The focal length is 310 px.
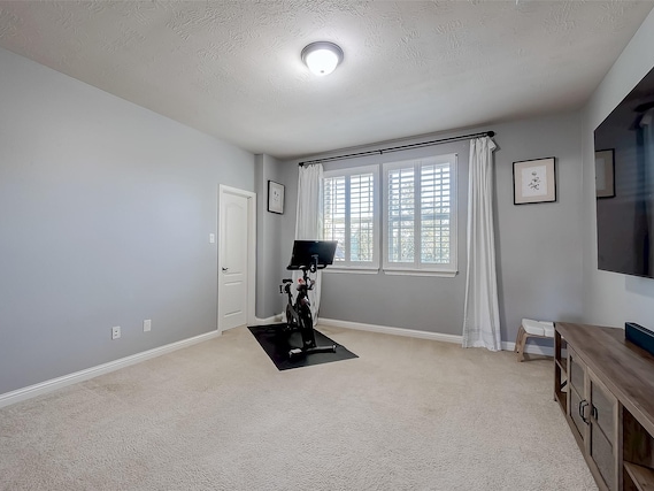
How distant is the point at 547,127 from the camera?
3.41 metres

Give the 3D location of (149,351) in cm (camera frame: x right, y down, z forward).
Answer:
(-189, 113, 321)

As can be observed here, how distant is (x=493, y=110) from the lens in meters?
3.28

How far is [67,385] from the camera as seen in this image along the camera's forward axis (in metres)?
2.52

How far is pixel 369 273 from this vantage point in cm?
436

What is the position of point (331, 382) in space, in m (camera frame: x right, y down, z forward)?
(0.04, 1.21, 2.71)

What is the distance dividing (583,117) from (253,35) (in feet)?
11.0

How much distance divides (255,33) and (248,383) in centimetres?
271

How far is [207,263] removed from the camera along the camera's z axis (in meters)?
3.93

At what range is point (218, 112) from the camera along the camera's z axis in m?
3.24

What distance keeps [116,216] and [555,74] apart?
162 inches

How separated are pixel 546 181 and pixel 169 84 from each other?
392cm

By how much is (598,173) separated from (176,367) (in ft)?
12.9

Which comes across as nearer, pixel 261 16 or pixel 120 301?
pixel 261 16

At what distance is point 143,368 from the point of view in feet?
9.62

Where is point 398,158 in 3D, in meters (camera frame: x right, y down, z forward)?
(0.96, -1.18, 4.18)

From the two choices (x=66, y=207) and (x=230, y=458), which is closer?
(x=230, y=458)

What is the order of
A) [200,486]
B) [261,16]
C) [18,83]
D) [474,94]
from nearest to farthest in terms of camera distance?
[200,486]
[261,16]
[18,83]
[474,94]

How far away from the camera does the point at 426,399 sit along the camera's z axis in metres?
2.41

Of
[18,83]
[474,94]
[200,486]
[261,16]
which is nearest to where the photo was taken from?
[200,486]

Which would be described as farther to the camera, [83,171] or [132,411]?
[83,171]

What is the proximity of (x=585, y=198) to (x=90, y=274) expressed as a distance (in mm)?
4817

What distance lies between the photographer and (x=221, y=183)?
4.10 meters
